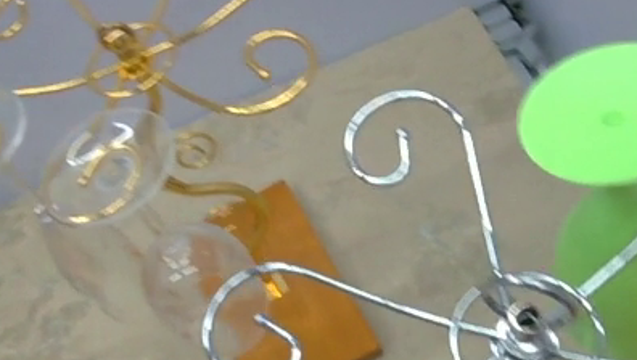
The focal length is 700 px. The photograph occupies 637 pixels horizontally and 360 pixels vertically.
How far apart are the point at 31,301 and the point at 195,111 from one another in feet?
0.922

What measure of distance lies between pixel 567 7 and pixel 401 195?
251 mm

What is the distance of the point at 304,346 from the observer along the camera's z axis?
610 millimetres

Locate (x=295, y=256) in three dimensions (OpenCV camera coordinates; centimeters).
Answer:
(-2.3, 7.4, 66.6)

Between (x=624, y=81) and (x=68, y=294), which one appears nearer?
(x=624, y=81)

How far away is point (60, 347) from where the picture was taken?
69.3cm

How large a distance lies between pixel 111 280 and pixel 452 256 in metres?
0.313

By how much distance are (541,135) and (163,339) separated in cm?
47.5

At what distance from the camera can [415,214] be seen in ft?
2.241

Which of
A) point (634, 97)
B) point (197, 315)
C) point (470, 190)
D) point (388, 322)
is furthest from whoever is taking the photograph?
point (470, 190)

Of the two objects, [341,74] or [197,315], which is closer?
[197,315]

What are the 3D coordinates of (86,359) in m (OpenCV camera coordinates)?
(-0.235, 0.180, 0.679)

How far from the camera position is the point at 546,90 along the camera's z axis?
12.32 inches

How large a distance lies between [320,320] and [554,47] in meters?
0.401

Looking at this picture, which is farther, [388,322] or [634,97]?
[388,322]

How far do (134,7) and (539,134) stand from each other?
1.667 feet

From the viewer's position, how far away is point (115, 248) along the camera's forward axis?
0.487m

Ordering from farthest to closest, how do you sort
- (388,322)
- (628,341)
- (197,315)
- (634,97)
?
1. (388,322)
2. (197,315)
3. (628,341)
4. (634,97)

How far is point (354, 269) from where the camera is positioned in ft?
2.184

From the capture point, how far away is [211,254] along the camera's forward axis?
15.96 inches

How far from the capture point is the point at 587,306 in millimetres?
268

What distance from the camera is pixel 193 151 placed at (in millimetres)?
793

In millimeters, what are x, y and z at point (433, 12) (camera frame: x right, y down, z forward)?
(128, -186, 818)
